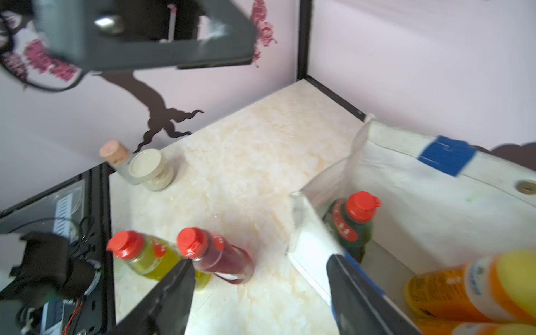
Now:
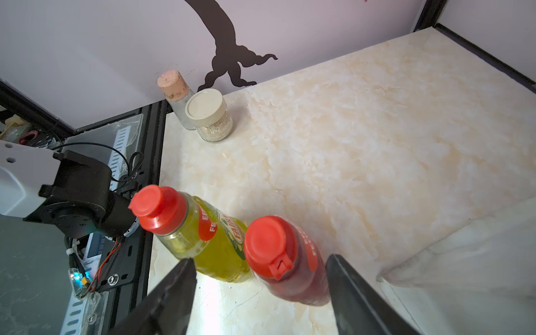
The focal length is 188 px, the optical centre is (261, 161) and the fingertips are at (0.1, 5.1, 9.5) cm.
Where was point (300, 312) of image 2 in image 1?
[241, 295]
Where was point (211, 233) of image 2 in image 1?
[162, 252]
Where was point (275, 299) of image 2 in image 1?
[223, 293]
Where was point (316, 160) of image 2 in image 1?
[241, 185]
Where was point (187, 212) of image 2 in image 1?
[145, 242]
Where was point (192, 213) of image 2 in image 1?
[148, 243]
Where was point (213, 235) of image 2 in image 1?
[164, 253]
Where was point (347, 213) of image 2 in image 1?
[265, 217]
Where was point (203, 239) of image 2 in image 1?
[158, 257]
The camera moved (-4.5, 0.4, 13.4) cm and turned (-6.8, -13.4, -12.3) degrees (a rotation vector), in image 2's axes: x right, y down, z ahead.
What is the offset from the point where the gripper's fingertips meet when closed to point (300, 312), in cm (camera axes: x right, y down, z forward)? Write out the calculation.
Same point in image 1: (241, 295)
Lens distortion: small
Without the rotation = (241, 295) rotated by (6.8, 13.4, 12.3) degrees = (261, 260)
Parallax in y = 260 - 312 = -52 px
Pixels from centre = 260 - 161 = 99 px
Depth = (focal length * move down - pixels from centre * move ahead) / parallax = (188 * 0.4 - 99 * 13.4) / (-52) = (75.2 - 1326.6) / (-52) = -1251.4 / (-52) = 24.1 cm
Right of the camera: about 5.0 cm
Down from the camera: about 18.2 cm
Offset = (right, down, depth) - fingertips = (5.0, 18.2, 24.1) - (0.1, 5.1, 9.5) = (4.9, 13.1, 14.6) cm
Between the fingers? no
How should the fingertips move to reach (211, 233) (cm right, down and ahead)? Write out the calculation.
Same point in image 1: (162, 252)
Lens distortion: small, but non-square pixels can throw off triangulation
Estimated depth: about 15.1 cm
Right of the camera: about -4.0 cm
Down from the camera: about 5.4 cm
Offset = (right, down, depth) - fingertips = (-4.0, 5.4, 15.1) - (0.1, 5.1, 9.5) = (-4.1, 0.3, 5.6) cm
Between the fingers? no
